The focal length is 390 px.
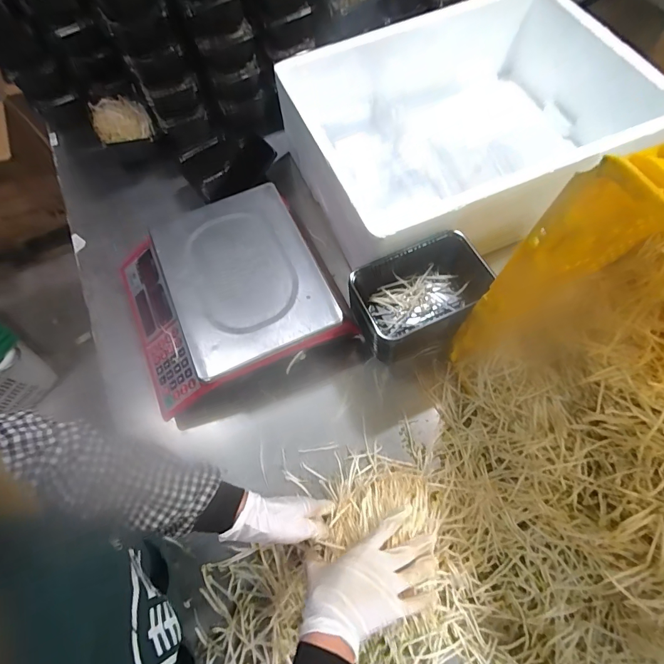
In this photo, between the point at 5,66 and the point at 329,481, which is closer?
the point at 329,481

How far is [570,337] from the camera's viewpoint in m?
0.503

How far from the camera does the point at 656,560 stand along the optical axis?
0.420 metres

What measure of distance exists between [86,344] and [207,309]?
143.4 centimetres

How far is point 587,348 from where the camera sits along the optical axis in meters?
0.482

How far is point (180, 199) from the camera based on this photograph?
83.5cm

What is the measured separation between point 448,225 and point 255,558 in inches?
21.18

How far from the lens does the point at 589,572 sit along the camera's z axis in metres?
0.479

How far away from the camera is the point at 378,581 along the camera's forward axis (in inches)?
17.26

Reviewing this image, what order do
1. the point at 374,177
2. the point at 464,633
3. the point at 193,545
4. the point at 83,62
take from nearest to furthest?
the point at 464,633 → the point at 193,545 → the point at 374,177 → the point at 83,62

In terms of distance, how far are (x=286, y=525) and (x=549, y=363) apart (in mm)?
390

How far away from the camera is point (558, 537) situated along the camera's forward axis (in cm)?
48.7

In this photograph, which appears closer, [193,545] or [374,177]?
[193,545]

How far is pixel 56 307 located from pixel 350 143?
1717 millimetres

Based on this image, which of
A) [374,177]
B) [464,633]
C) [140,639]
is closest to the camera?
[140,639]

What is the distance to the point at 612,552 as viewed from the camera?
447mm

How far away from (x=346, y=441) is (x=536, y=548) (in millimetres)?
286

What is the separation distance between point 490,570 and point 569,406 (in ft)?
0.791

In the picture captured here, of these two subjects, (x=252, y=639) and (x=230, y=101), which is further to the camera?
(x=230, y=101)

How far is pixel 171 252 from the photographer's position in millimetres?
615

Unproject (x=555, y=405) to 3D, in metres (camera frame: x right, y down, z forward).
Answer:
(0.294, 0.097, 0.515)

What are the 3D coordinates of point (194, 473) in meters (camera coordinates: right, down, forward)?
(-0.148, 0.153, 0.422)

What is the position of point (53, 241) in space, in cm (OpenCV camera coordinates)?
(-127.4, -41.4, 178.7)
